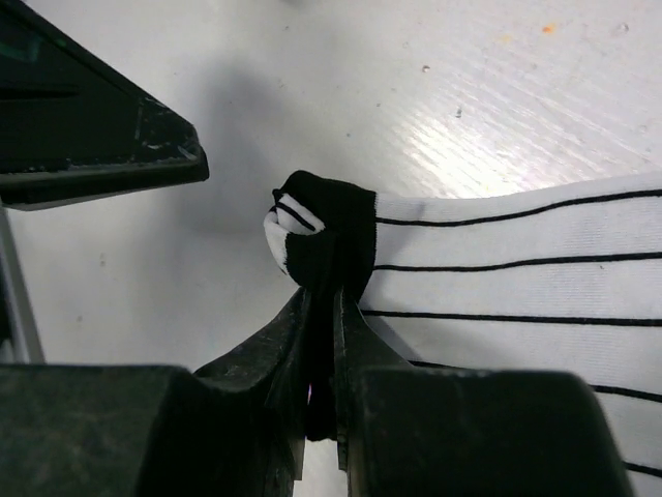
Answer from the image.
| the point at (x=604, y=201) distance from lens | 11.9cm. |
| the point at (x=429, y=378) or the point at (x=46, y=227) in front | The point at (x=429, y=378). |
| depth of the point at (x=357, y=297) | 15.4cm. |
